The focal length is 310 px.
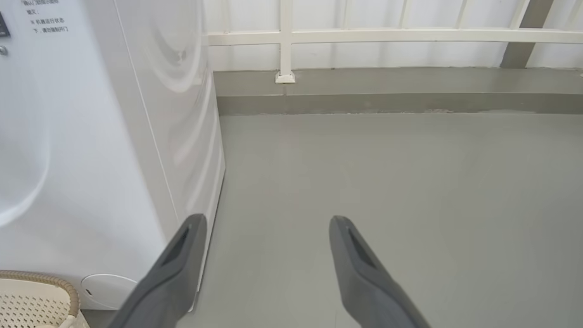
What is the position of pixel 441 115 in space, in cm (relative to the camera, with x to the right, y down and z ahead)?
(47.1, -15.1, 102.9)

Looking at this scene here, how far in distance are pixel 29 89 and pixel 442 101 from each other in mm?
1069

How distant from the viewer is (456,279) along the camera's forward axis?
55.0 cm

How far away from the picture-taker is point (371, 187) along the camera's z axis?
0.749 meters

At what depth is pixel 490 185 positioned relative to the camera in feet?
2.478

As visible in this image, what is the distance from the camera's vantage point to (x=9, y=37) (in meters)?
0.233

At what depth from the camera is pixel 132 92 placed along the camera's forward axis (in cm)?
28.6

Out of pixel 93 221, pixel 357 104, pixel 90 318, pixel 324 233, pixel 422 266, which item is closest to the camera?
pixel 93 221

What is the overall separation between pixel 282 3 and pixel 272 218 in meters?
0.643

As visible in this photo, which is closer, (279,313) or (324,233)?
(279,313)

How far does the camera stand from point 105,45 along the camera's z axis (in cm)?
24.0

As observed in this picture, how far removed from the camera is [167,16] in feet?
1.224

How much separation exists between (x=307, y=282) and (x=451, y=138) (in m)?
0.634

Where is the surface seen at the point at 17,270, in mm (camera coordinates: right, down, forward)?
(-391, 153, 392)

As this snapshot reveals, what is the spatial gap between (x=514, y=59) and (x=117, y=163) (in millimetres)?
1447

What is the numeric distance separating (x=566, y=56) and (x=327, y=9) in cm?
92.9

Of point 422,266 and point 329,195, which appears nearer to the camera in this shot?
point 422,266

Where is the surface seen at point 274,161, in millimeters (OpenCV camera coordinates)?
(-45, -5, 824)

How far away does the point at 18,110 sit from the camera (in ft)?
0.892

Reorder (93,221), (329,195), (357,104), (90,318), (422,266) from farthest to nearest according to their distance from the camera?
(357,104)
(329,195)
(422,266)
(90,318)
(93,221)

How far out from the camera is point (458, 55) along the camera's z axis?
1.214 meters

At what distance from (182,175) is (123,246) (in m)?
0.121

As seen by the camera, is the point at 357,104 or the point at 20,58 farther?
the point at 357,104
